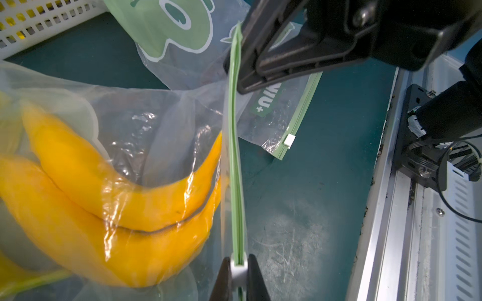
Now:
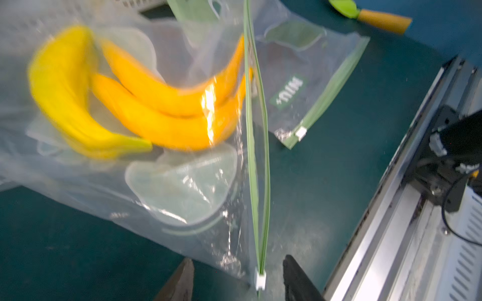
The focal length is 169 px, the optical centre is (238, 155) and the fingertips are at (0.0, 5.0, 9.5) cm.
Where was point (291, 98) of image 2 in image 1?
[272, 103]
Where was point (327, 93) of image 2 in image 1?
[308, 92]
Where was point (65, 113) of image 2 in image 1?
out of view
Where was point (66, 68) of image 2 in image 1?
out of view
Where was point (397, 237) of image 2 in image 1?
[400, 228]
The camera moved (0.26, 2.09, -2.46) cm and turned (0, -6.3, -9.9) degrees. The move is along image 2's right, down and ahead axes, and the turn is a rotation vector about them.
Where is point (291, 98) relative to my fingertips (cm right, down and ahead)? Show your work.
Match in image 1: (272, 103)
Lens distortion: small, but non-square pixels can throw off triangulation
Estimated depth ≈ 24.3 cm
Right of the camera ≈ 7.7 cm
Down from the camera ≈ -7.7 cm
From the fingertips = (right, down, depth) - fingertips = (7.7, -7.7, 24.3) - (0.0, 5.0, 9.5) = (7.7, -12.7, 14.8) cm
If I closed now, would that point be between the fingertips? no
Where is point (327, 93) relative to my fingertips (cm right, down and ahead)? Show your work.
Match in image 1: (308, 92)
Lens distortion: small, but non-square pixels can throw off triangulation
Estimated depth ≈ 26.1 cm
Right of the camera ≈ 13.8 cm
Down from the camera ≈ -9.1 cm
From the fingertips = (right, down, depth) - fingertips = (13.8, -9.1, 26.1) - (0.0, 5.0, 9.5) = (13.8, -14.1, 16.6) cm
If I closed now, would that point be between the fingertips? no
